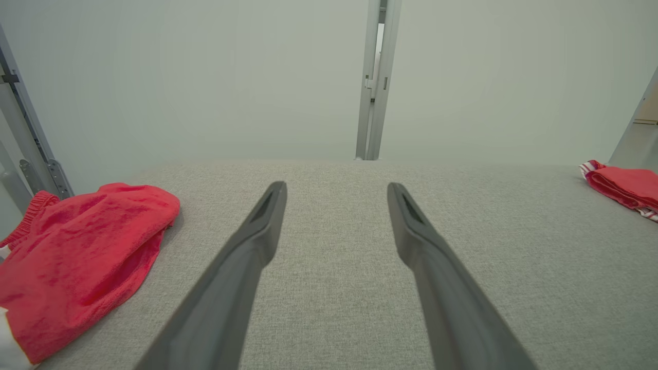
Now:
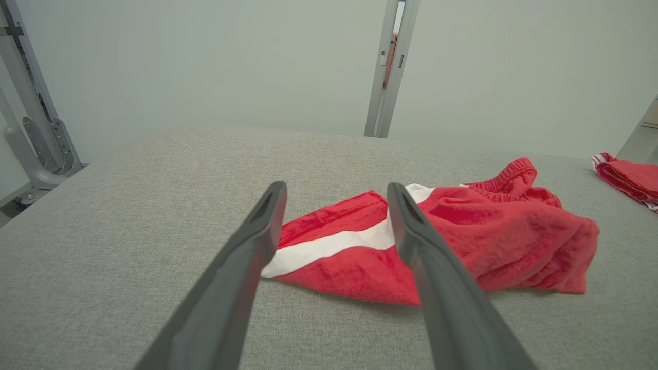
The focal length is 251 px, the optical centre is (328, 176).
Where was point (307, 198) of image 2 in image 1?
[289, 232]
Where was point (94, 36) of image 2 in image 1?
[87, 78]
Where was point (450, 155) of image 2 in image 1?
[435, 174]
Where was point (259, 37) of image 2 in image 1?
[246, 69]
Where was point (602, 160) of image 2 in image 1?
[591, 168]
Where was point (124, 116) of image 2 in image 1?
[118, 153]
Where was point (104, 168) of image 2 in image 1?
hidden
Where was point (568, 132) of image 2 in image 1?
[559, 138]
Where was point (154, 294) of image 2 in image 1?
[132, 346]
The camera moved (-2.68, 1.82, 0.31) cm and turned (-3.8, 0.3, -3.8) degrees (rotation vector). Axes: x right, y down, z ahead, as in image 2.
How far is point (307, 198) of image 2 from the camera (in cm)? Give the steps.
Same point in image 1: (289, 232)
Lens distortion: small
Without the rotation = (289, 232) rotated by (3.8, -0.3, 3.8) degrees = (285, 212)
Parallax in x = 285 − 307 = -22 px
Pixels from centre = 285 − 328 = -43 px
Depth = (focal length × move right − pixels from centre × move ahead) / parallax = (251 × (-2.68) − (-43) × 0.31) / (-22) = (-672.68 − (-13.33)) / (-22) = -659.35 / (-22) = 30.0 cm
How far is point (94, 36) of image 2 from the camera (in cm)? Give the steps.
Same point in image 1: (87, 78)
Lens distortion: too large to triangulate
Estimated depth ≈ 66.1 cm
